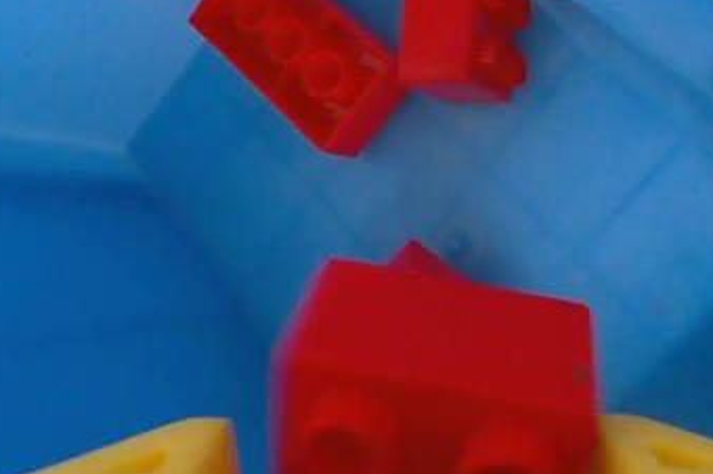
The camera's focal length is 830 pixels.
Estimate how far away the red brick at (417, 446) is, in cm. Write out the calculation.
Physical size ≈ 3.4 cm
Opposite edges: (275, 446), (596, 446)
Size in pixels = 596 − 275 = 321 px
Distance from the camera = focal length × physical size / size in pixels = 830 × 3.4 / 321 = 8.8 cm
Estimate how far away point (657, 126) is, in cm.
20.6
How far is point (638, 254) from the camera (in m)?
0.206
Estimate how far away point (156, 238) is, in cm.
25.2
